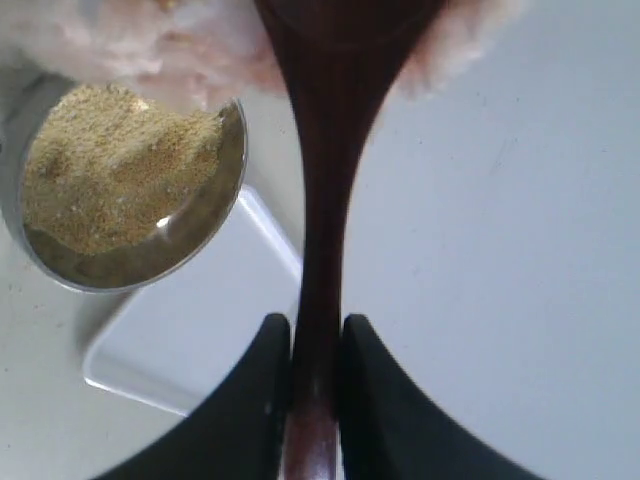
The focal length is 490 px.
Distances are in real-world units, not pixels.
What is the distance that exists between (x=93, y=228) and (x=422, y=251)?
1.215 ft

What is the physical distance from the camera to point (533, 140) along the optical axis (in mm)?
455

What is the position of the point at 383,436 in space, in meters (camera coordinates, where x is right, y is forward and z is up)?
(0.009, 0.070, -0.031)

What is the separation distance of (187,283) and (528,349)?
0.345 metres

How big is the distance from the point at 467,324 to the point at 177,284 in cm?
31.7

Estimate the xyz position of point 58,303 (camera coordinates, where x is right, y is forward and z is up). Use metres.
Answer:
(-0.171, 0.328, -0.056)

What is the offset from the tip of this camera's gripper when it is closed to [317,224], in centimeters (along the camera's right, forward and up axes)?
(0.0, -1.6, 3.1)

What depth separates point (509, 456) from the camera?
0.549 meters

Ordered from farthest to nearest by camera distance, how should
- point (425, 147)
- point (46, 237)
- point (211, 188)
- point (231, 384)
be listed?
point (425, 147) > point (211, 188) > point (46, 237) > point (231, 384)

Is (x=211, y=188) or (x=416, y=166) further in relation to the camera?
(x=416, y=166)

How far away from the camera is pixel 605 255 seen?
439 millimetres

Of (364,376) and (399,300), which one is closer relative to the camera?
(364,376)

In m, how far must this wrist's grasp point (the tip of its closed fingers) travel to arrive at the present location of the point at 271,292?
0.420

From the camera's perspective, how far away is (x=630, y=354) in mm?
444

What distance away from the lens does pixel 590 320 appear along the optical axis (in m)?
0.460

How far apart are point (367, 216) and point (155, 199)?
1.084 feet

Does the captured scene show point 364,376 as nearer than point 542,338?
Yes

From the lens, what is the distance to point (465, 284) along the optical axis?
53.4 cm

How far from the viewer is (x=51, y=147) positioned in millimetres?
235

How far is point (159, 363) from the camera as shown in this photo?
0.435 meters

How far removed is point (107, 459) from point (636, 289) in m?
0.484

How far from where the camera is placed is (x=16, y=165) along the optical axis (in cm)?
20.8

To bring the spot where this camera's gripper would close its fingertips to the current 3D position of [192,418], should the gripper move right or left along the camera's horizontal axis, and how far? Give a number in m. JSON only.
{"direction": "left", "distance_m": 0.018}

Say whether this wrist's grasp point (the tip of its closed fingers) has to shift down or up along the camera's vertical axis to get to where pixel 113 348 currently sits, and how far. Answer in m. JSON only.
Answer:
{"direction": "down", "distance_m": 0.068}

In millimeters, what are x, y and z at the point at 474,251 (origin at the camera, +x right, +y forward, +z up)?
(164, 518, -34)

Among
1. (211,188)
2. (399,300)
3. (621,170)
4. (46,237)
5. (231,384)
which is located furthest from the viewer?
(399,300)
